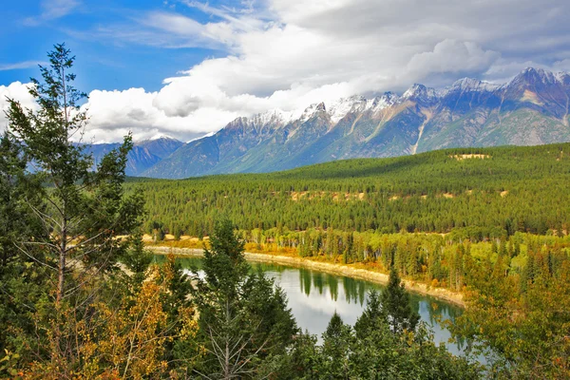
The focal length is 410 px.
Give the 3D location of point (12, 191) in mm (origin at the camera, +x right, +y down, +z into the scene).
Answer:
(-9842, 52, 14742)

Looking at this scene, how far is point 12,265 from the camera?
15.7 meters

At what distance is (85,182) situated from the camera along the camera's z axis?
13.7 meters

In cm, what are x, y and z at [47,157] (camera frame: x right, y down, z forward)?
(-766, -106, 1317)

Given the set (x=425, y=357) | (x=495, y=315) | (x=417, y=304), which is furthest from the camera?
(x=417, y=304)

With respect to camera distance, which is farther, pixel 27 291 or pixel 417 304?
pixel 417 304

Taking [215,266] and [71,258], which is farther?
[215,266]

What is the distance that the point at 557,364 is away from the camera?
12.7m

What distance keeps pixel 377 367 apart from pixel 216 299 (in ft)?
30.3

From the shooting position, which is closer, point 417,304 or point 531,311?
point 531,311

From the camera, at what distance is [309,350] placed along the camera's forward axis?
12844 millimetres

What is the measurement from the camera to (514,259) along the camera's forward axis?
77875mm

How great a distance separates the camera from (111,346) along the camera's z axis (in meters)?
8.71

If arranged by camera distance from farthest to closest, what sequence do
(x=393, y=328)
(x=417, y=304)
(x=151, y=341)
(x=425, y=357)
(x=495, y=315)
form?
(x=417, y=304), (x=393, y=328), (x=495, y=315), (x=425, y=357), (x=151, y=341)

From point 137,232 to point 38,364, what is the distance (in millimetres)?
8966

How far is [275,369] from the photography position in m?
16.2

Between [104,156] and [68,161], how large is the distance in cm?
110

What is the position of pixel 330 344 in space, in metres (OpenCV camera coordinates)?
(1.50, 5.12, 13.52)

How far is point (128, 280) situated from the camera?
18.1 meters

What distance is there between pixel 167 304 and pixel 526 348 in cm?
1764

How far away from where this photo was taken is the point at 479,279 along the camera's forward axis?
21297 mm

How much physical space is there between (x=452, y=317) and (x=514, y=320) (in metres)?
44.4

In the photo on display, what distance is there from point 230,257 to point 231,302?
4.72 m
